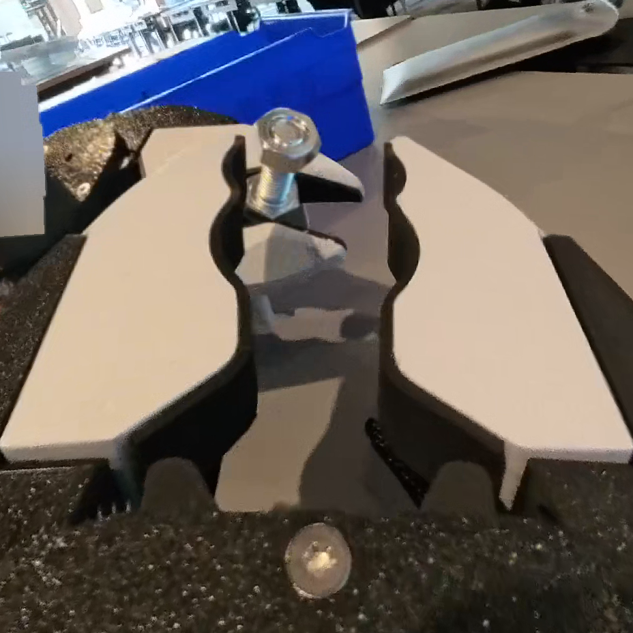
The estimated depth of the nut at (x=272, y=206) from the camera is 17 cm.
The estimated depth of the spot at (x=266, y=370) from the camera is 26 cm.
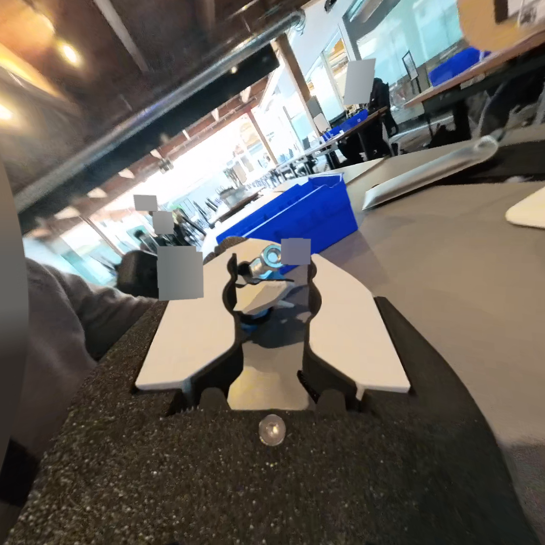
The estimated depth of the grey table at (x=427, y=265) from the camera is 25 cm.
The estimated depth of the spot at (x=481, y=208) from the camera is 28 cm.
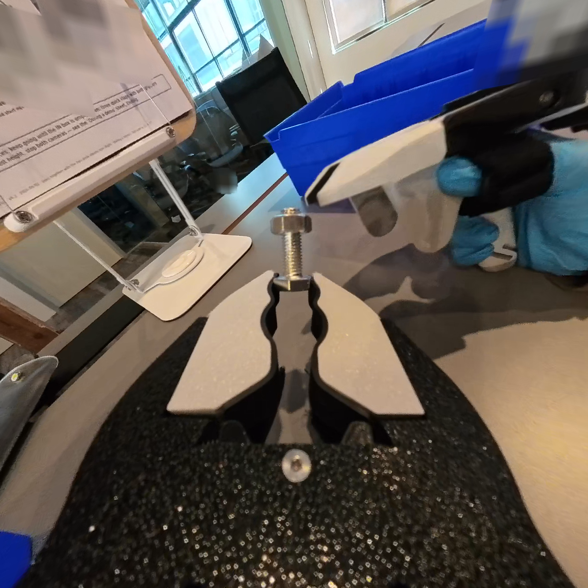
The estimated depth of the grey table at (x=477, y=366) from the camera is 14 cm.
The estimated depth of the spot at (x=500, y=219) from the camera is 16 cm.
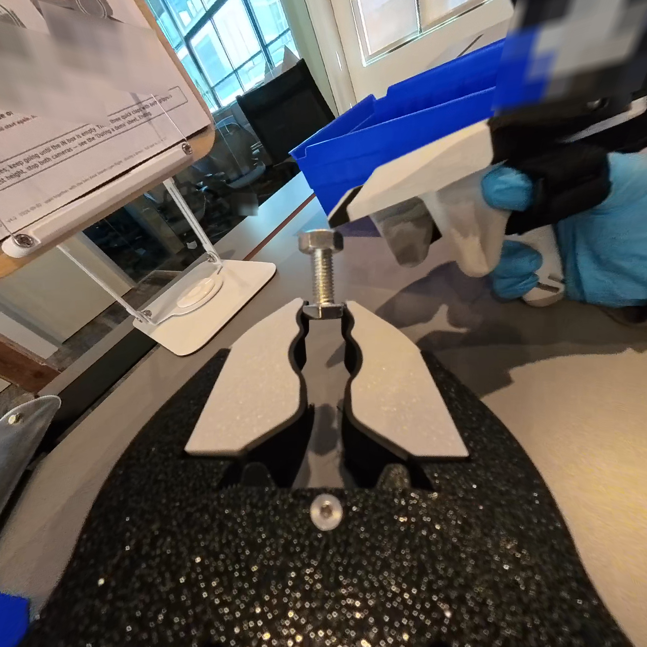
The estimated depth of the nut at (x=324, y=312) from the camera is 11 cm.
The estimated depth of the grey table at (x=560, y=402) from the camera is 14 cm.
